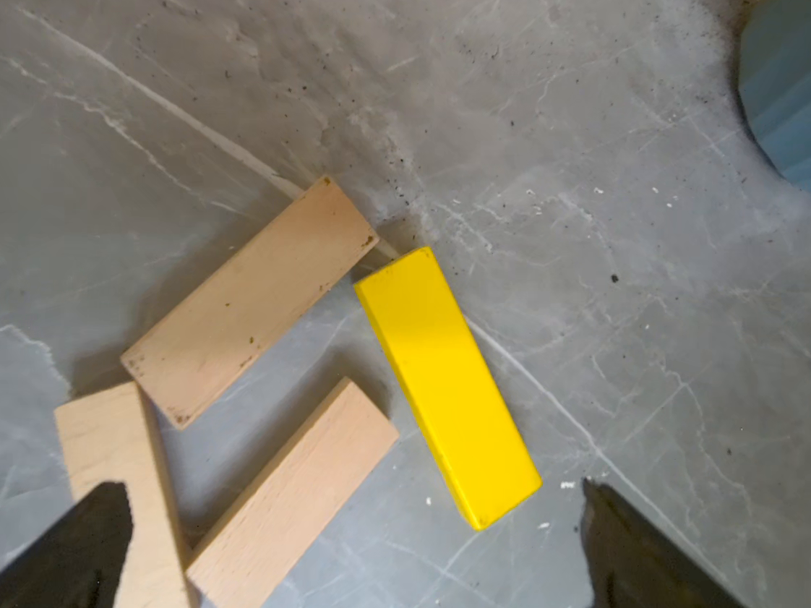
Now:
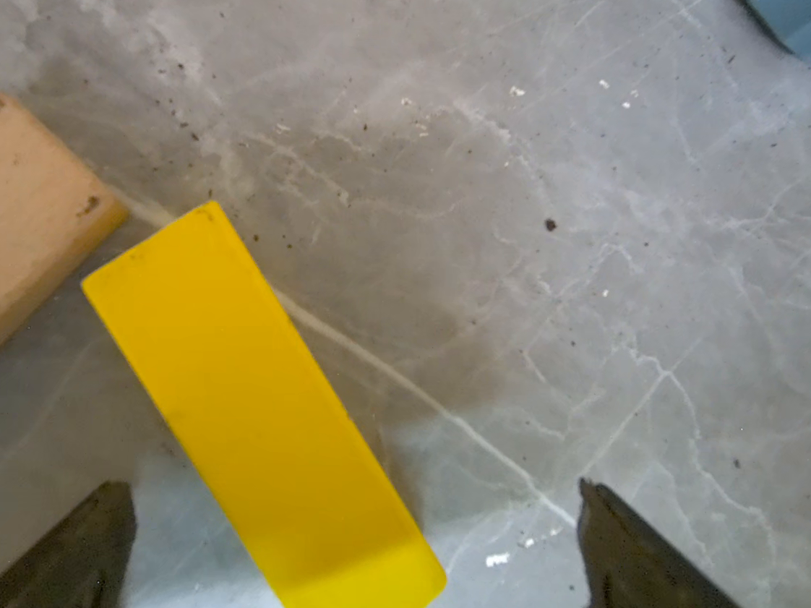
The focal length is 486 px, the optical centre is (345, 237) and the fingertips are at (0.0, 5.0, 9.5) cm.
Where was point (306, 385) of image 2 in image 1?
[471, 357]
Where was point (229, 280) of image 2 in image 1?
[435, 292]
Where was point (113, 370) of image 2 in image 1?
[356, 334]
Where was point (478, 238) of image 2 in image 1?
[568, 282]
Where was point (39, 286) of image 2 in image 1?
[336, 282]
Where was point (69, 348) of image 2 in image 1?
[334, 319]
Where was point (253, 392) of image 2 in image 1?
[444, 355]
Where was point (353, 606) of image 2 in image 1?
[490, 484]
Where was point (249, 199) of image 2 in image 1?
[435, 243]
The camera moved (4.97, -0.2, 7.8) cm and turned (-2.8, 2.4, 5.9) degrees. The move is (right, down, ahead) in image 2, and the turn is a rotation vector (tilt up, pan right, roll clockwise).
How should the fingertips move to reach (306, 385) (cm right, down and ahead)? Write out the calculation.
In image 1: (471, 357)
Lens distortion: small
Corrected for the turn = (471, 357) rotated by (2.8, -2.4, -5.9) degrees = (459, 319)
Disparity in x = 459 - 306 = 153 px
Pixels from centre = 459 - 345 = 114 px
Depth = (focal length * move right - pixels from centre * move ahead) / disparity = (486 * 4.97 - 114 * 7.8) / 153 = (2415.42 - 889.2) / 153 = 1526.22 / 153 = 10.0 cm
Right of the camera = (x - centre x) * depth / focal length = (306 - 345) * 10.0 / 486 = -0.8 cm
Down from the camera = (y - centre y) * depth / focal length = (385 - 237) * 10.0 / 486 = 3.0 cm
Offset = (right, down, depth) - fingertips = (-0.8, 3.0, 10.0) - (0.0, 5.0, 9.5) = (-0.8, -2.0, 0.5) cm
Would the fingertips close on that exact spot? maybe
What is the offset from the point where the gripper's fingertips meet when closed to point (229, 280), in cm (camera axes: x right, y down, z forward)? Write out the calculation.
In image 1: (435, 292)
Lens distortion: small
Corrected for the turn = (435, 292) rotated by (2.8, -2.4, -5.9) degrees = (418, 259)
Disparity in x = 418 - 229 = 189 px
Pixels from centre = 418 - 345 = 73 px
Depth = (focal length * move right - pixels from centre * move ahead) / disparity = (486 * 4.97 - 73 * 7.8) / 189 = (2415.42 - 569.4) / 189 = 1846.02 / 189 = 9.8 cm
Right of the camera = (x - centre x) * depth / focal length = (229 - 345) * 9.8 / 486 = -2.3 cm
Down from the camera = (y - centre y) * depth / focal length = (280 - 237) * 9.8 / 486 = 0.9 cm
Offset = (right, down, depth) - fingertips = (-2.3, 0.9, 9.8) - (0.0, 5.0, 9.5) = (-2.3, -4.1, 0.3) cm
Would the fingertips close on that exact spot? no
